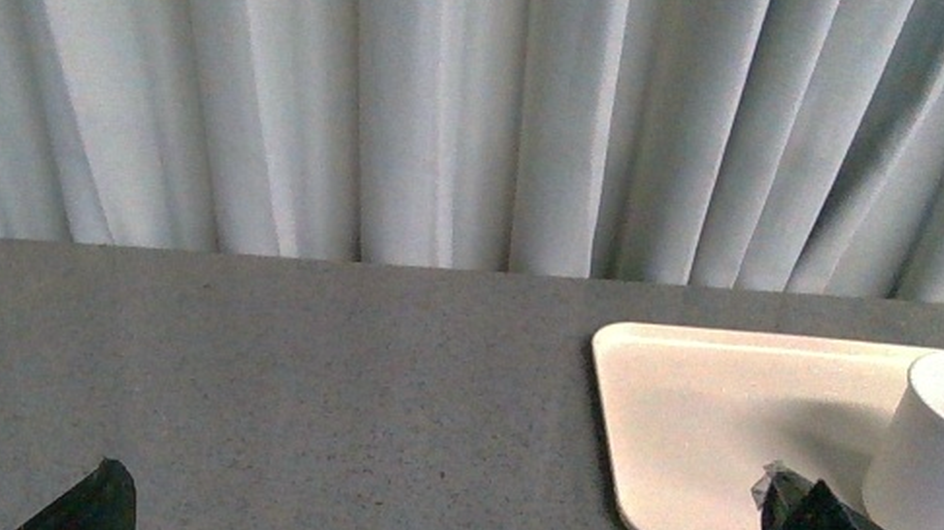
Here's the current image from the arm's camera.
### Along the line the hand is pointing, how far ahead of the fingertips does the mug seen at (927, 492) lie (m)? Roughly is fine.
0.21 m

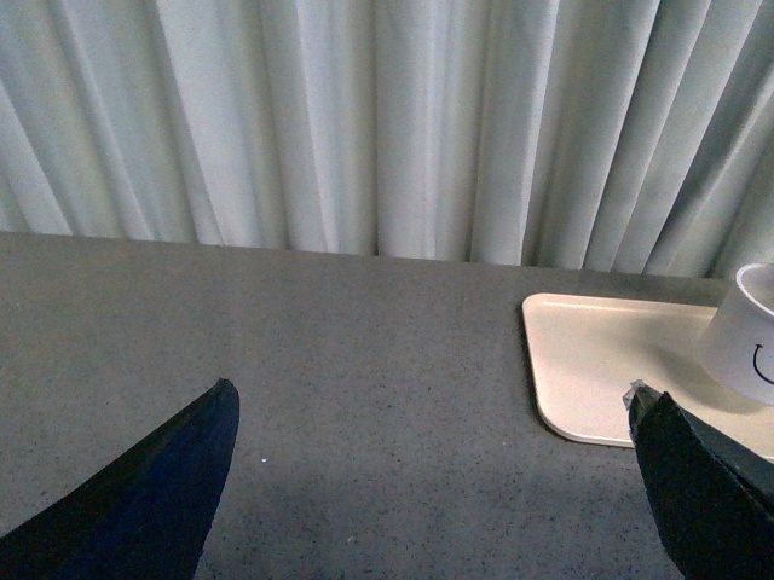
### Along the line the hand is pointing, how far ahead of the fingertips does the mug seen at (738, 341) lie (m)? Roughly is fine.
0.23 m

